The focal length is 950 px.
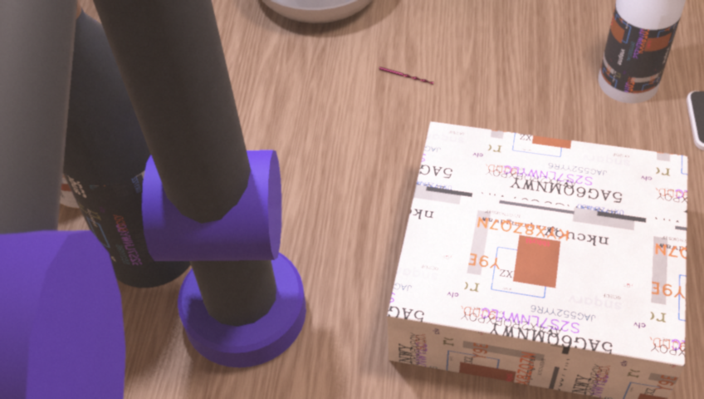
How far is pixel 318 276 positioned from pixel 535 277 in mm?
205

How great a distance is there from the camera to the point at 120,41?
0.524 meters

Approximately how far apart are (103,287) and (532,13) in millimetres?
851

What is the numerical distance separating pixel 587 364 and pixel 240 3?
58.3 cm

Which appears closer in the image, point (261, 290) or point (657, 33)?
point (261, 290)

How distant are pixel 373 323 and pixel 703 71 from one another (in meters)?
0.454

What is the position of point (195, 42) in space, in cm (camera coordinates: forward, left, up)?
(53.5, 8.8, 8.8)

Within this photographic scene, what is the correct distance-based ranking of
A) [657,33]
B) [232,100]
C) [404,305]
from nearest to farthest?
[232,100] → [404,305] → [657,33]

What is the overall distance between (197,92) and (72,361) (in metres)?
0.325

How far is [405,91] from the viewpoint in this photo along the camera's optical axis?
995mm

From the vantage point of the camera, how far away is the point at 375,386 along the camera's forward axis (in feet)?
2.620

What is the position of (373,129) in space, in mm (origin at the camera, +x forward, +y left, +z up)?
(967, -22, 71)

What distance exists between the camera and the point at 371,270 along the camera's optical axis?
86.7 centimetres

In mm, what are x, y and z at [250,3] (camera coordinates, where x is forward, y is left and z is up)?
(1086, 116, 224)

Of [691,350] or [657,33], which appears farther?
[657,33]

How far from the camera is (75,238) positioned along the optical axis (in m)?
0.261

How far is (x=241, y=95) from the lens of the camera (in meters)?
1.003

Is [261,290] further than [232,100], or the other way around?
[261,290]

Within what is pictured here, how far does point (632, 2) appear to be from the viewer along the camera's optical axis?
0.880m

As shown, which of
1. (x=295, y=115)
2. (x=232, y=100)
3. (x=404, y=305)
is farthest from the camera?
(x=295, y=115)

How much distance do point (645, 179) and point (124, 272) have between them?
0.465 metres

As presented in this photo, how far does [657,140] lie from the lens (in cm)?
94.2

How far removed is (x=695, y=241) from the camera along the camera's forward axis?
0.869m
